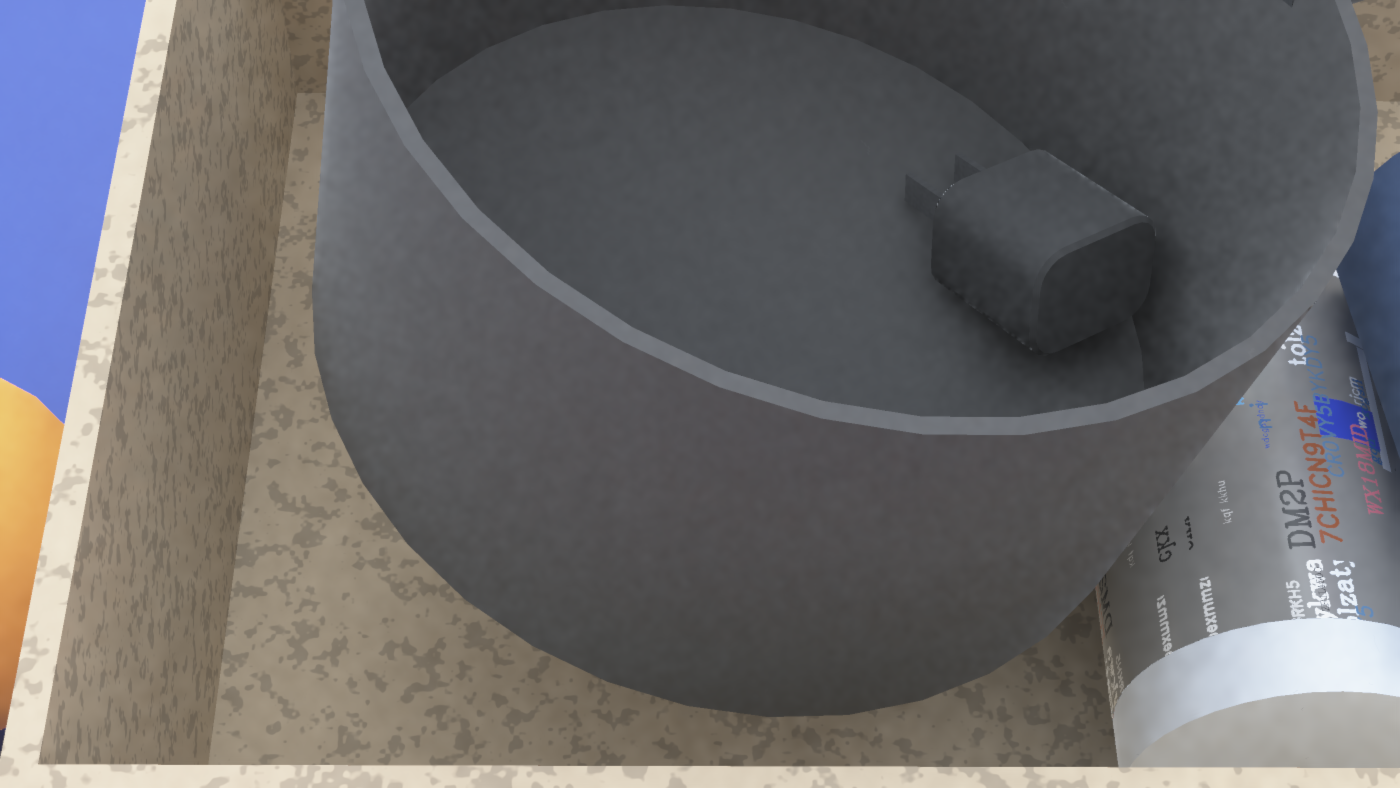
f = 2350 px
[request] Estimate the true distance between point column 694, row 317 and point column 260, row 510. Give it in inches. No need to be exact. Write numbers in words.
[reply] five inches
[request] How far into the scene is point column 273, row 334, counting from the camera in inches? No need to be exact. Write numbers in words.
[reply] twenty-one inches
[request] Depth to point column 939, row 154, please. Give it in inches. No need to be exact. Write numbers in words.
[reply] nineteen inches
